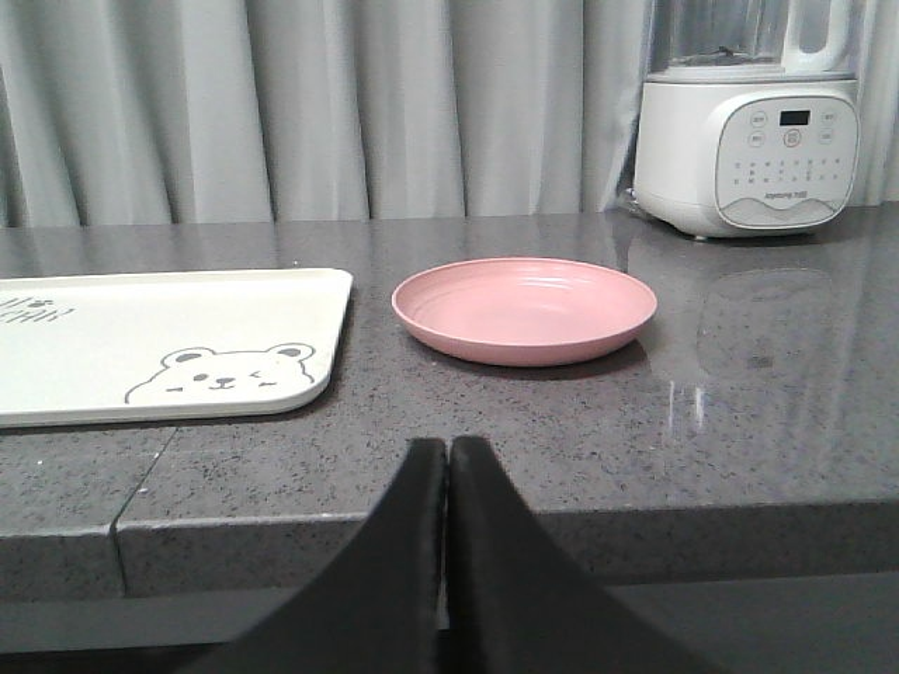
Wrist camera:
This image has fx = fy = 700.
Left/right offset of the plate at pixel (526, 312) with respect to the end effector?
2.6 inches right.
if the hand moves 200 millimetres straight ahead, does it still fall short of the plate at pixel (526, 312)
Yep.
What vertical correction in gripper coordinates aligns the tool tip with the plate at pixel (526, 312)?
4.9 inches down.
